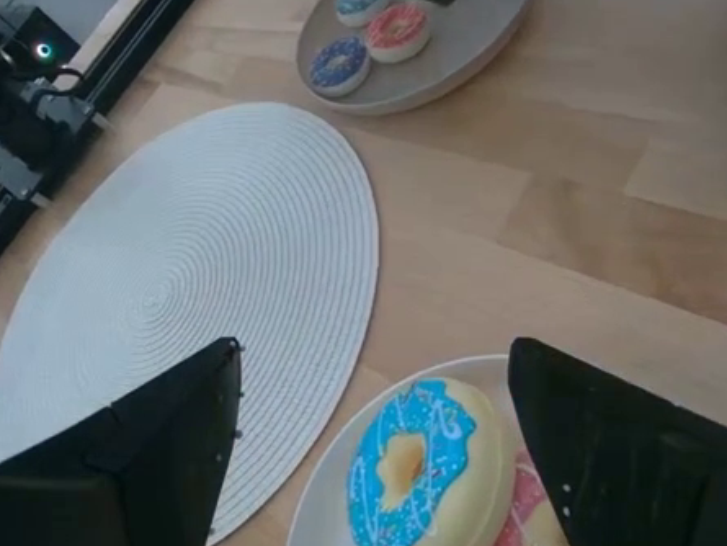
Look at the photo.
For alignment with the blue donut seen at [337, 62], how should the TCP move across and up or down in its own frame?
left 1.3 centimeters; up 6.5 centimeters
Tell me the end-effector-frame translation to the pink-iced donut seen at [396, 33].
right 2.9 centimeters; up 8.4 centimeters; forward 32.0 centimeters
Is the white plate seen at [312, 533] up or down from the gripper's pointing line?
down
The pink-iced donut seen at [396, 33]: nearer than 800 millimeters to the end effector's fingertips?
yes
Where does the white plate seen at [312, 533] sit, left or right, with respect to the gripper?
left
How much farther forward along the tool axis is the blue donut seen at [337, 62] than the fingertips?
34.1 centimeters
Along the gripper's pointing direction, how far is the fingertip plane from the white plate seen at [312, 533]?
9.9 centimeters
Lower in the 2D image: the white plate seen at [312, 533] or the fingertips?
the white plate seen at [312, 533]
